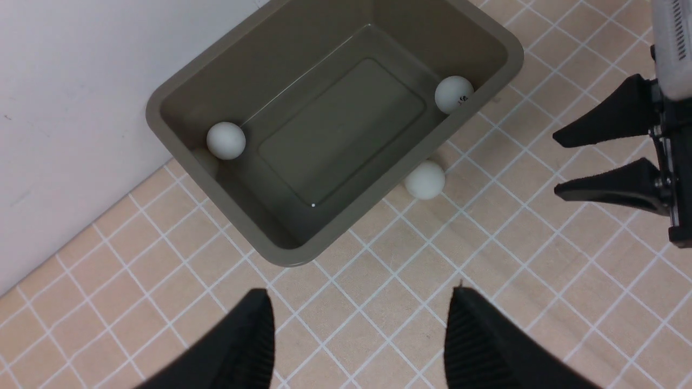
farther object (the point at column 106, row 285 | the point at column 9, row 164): the point at column 106, row 285
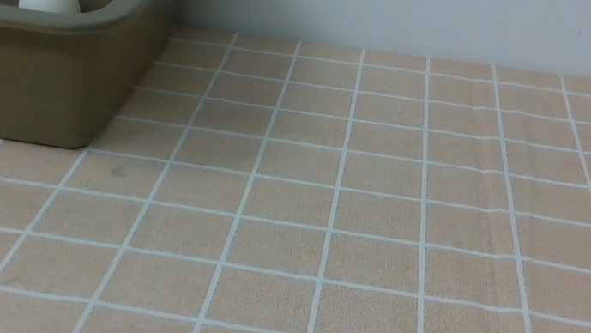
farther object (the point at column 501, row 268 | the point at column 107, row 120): the point at column 107, row 120
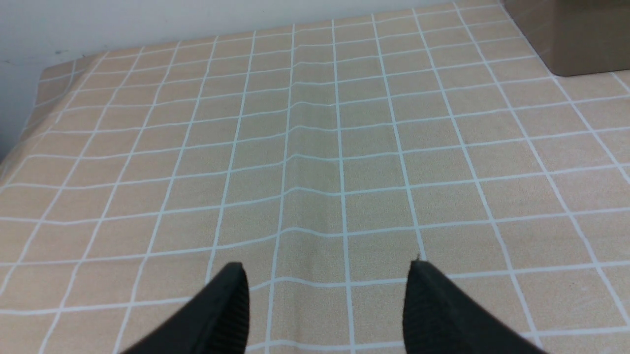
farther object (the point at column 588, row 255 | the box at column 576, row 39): the box at column 576, row 39
